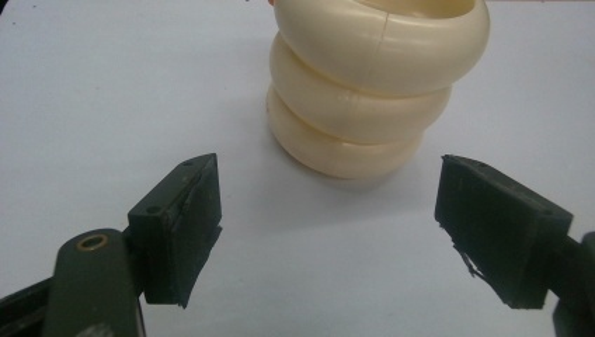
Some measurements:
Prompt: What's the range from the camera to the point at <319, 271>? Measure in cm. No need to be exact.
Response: approx. 15 cm

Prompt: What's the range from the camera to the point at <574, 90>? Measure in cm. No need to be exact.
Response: approx. 29 cm

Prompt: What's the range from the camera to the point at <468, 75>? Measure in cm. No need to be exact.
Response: approx. 28 cm

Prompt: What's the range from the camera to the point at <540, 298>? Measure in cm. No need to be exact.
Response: approx. 7 cm

